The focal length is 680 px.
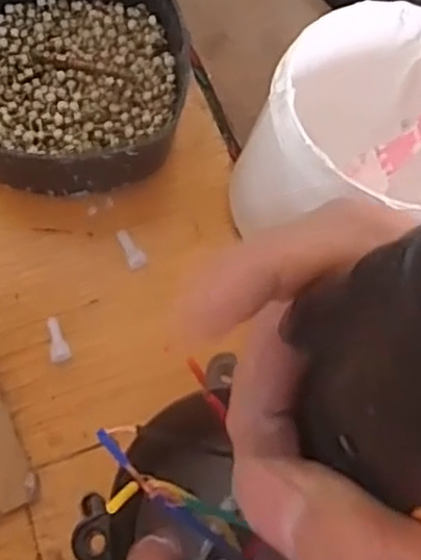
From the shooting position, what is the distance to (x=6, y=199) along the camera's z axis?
34.7cm

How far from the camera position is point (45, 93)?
343mm

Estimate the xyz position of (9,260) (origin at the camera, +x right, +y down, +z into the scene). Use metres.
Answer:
(-0.101, -0.009, 0.339)

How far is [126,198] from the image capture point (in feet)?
1.153

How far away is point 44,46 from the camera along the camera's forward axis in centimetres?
34.6

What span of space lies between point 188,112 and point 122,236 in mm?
79

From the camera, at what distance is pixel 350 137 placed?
336 millimetres

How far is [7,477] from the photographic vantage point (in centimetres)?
30.5

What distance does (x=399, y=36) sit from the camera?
11.61 inches

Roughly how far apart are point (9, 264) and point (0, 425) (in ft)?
0.250

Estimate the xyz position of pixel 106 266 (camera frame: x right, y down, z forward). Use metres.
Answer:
(-0.052, -0.007, 0.342)

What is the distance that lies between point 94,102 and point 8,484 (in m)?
0.181

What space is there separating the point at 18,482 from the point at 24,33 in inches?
8.81

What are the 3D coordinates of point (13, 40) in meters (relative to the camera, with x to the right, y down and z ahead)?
(-0.107, -0.130, 0.345)

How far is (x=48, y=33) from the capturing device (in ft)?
1.149

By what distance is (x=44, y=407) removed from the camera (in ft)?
1.059
